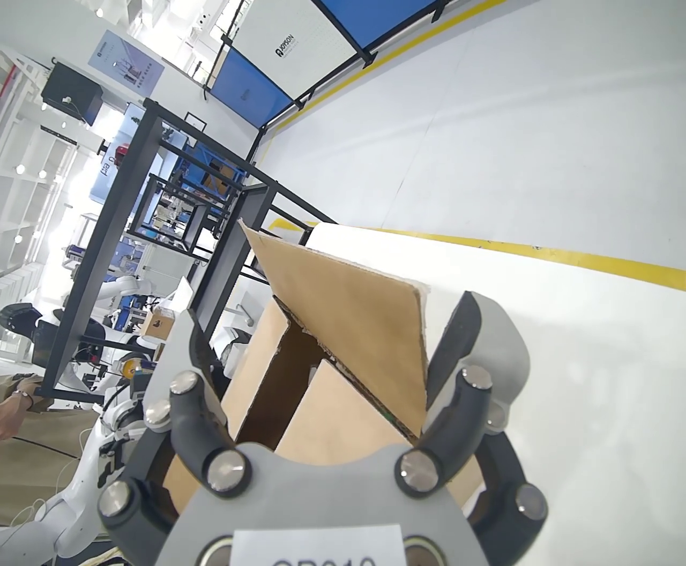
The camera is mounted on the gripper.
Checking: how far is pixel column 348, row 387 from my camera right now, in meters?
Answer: 0.211 meters
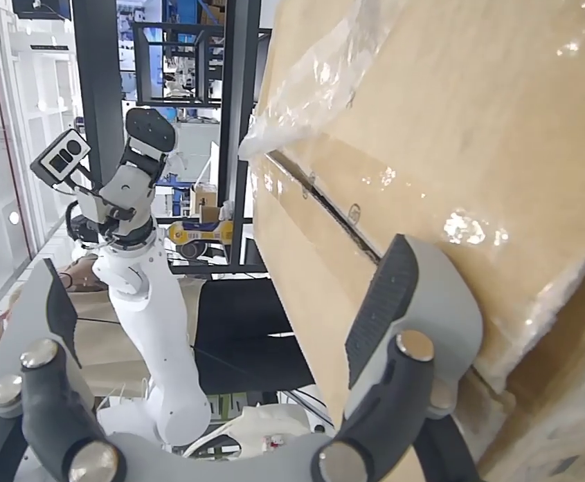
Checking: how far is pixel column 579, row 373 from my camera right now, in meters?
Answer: 0.085 meters
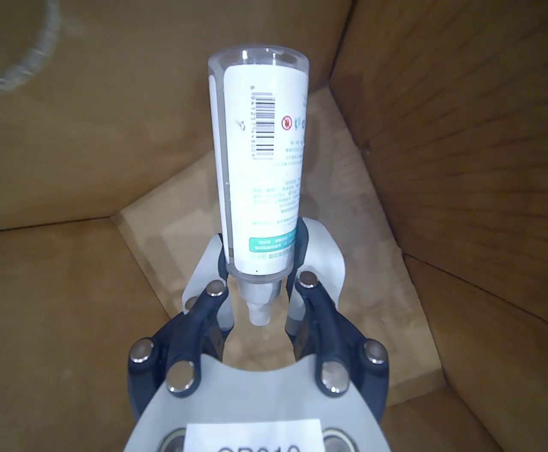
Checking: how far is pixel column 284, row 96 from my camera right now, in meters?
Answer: 0.072 meters
